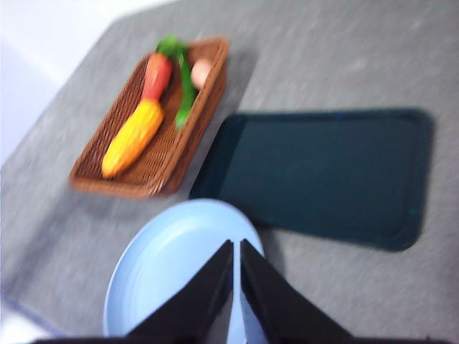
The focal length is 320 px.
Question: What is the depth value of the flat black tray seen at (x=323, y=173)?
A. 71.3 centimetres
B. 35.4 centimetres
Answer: B.

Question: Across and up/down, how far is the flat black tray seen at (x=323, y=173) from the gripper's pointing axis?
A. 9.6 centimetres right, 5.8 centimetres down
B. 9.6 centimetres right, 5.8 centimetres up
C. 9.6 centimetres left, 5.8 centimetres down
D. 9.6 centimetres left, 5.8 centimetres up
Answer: A.

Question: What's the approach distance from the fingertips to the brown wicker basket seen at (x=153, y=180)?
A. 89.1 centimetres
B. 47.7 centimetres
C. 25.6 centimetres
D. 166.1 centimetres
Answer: C.

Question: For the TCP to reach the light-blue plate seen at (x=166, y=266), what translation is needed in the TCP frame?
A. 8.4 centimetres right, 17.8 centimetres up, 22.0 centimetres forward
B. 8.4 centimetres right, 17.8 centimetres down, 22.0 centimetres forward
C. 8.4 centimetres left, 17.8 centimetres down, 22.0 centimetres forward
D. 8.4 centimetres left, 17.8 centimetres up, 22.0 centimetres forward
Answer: C.

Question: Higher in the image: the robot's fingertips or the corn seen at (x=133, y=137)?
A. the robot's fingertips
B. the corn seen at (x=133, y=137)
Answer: B.

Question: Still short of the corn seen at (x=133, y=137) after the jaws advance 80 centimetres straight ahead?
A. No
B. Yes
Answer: A.

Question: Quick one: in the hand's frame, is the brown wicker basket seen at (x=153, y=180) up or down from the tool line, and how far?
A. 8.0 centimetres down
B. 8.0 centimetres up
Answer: A.

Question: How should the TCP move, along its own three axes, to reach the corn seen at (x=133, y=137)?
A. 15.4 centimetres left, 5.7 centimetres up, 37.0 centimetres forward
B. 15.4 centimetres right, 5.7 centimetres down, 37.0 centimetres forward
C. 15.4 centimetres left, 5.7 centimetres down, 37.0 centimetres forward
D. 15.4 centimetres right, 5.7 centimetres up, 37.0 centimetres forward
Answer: C.

